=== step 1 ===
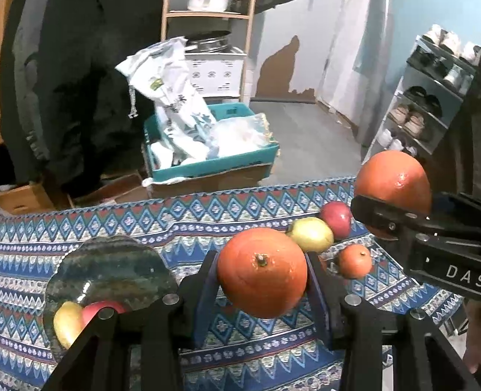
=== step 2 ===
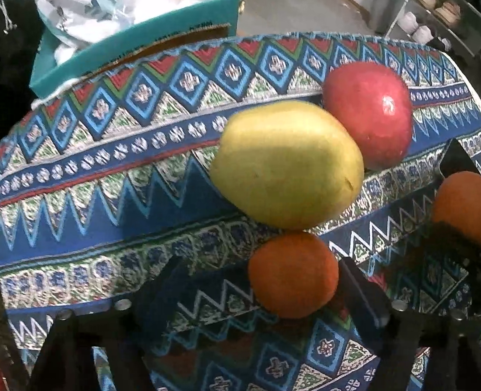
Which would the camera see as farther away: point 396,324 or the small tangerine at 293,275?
the small tangerine at 293,275
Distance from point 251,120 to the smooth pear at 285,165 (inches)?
about 1.0 in
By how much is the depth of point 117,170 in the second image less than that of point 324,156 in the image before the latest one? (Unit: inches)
44.6 in
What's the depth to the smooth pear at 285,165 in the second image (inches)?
about 3.5 in
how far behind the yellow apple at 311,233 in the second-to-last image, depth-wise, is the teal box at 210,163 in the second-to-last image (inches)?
about 7.8 in
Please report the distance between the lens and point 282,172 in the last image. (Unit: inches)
about 3.5 in
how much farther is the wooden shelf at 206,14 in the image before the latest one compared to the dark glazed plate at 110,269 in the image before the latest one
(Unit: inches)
about 9.8 in
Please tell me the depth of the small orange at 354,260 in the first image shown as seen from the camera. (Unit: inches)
about 13.2 in
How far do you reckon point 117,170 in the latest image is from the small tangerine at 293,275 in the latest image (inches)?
about 5.0 in
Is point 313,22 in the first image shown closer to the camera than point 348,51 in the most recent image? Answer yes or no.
no
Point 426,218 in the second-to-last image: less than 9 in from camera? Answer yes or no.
yes
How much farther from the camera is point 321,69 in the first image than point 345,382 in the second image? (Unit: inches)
59.2 in
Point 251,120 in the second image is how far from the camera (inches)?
about 3.8 in
